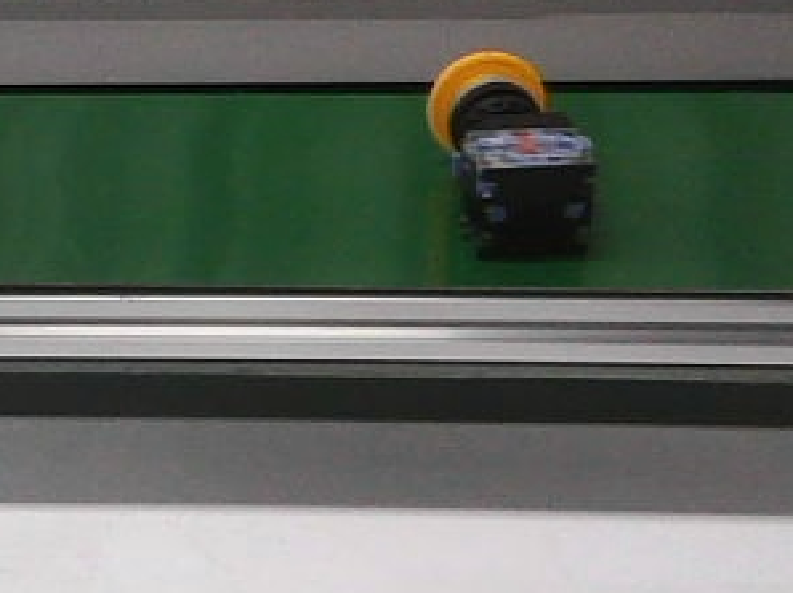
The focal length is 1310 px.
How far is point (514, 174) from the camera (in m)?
0.361
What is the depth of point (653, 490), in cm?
38.3
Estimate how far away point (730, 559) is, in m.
0.355
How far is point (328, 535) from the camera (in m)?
0.367
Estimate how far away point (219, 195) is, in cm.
41.2
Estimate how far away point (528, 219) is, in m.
0.368
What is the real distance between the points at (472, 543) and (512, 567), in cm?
1.3
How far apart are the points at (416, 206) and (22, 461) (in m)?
0.144
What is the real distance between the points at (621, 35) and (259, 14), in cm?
18.8
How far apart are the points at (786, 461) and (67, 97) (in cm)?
27.7
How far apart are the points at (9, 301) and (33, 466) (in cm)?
6.2
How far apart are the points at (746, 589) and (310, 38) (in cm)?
41.5
